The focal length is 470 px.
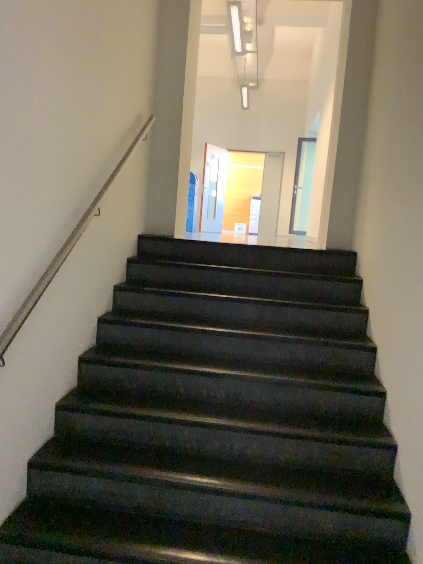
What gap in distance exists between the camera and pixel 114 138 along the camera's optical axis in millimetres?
2875

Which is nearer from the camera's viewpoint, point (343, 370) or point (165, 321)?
point (343, 370)

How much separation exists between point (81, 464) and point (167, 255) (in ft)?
5.77

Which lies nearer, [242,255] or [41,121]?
[41,121]

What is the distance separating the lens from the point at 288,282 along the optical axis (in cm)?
327

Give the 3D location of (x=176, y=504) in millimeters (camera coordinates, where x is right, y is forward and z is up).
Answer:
(-150, 2035, -994)

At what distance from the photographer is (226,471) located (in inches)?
85.4

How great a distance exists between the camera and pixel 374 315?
8.93ft

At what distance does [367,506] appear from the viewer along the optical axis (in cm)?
198

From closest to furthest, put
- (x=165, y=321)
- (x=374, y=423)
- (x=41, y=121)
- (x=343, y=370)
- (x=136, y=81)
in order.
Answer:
(x=41, y=121) < (x=374, y=423) < (x=343, y=370) < (x=165, y=321) < (x=136, y=81)

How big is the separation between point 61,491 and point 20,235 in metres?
1.14

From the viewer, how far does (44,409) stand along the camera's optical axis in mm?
2191

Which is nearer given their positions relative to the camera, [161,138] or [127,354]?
[127,354]

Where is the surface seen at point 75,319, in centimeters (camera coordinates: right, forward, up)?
(-72, 248, -23)

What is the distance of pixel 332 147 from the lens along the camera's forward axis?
151 inches

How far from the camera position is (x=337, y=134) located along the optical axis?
3775 millimetres

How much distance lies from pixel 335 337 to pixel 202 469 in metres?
1.18

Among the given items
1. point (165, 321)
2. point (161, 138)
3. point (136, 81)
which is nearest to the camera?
point (165, 321)

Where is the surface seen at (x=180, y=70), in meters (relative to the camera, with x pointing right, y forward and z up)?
(-0.24, 3.76, 1.65)

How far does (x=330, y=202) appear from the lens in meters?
3.92

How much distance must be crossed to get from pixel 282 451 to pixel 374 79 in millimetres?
2468

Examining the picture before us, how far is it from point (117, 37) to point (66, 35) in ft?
2.50

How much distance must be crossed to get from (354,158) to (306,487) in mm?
2534
